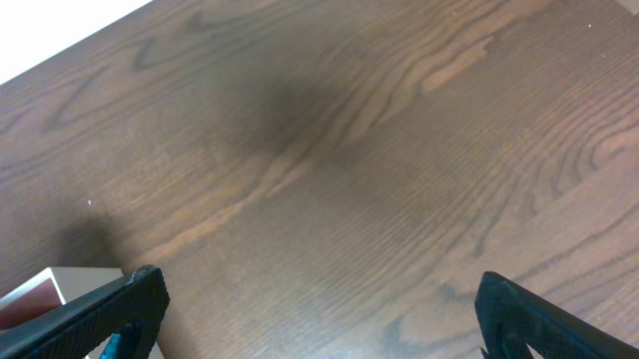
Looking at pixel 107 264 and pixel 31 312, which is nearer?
pixel 31 312

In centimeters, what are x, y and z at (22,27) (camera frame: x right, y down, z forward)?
(-37.2, -19.1, 40.8)

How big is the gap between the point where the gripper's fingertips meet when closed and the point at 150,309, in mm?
46

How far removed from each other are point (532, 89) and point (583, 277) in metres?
0.216

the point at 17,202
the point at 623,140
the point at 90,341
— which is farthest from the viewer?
the point at 17,202

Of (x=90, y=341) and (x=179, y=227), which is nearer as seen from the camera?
(x=90, y=341)

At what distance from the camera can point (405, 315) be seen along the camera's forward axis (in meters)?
0.322

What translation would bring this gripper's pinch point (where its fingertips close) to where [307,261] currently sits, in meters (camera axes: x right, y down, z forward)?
(-0.010, 0.054, 0.250)

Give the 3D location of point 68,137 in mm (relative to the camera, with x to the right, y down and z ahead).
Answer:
(-318, -53, 411)

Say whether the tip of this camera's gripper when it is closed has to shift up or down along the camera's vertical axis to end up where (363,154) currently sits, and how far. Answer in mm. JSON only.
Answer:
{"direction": "up", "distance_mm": 63}

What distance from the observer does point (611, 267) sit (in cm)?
32.1

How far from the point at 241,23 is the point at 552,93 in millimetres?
405

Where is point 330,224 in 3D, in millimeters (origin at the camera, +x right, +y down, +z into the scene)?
(16, 51, 354)

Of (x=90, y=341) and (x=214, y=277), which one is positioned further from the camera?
(x=214, y=277)

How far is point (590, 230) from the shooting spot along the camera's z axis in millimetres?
333

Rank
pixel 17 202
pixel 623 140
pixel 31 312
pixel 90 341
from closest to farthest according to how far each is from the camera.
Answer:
pixel 90 341
pixel 31 312
pixel 623 140
pixel 17 202

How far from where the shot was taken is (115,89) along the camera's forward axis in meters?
0.427

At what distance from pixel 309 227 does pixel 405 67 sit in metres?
0.233

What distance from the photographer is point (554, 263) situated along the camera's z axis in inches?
12.85

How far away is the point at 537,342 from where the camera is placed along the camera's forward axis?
0.069m

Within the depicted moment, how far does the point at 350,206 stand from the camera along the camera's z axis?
0.359m

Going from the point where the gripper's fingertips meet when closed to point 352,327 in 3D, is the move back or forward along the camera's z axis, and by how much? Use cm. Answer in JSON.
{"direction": "forward", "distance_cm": 22.8}

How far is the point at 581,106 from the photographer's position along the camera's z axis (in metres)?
0.373

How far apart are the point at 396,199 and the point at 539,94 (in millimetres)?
217

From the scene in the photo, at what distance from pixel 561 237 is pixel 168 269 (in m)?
0.419

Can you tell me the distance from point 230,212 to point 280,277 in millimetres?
92

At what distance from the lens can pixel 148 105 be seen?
41.6 cm
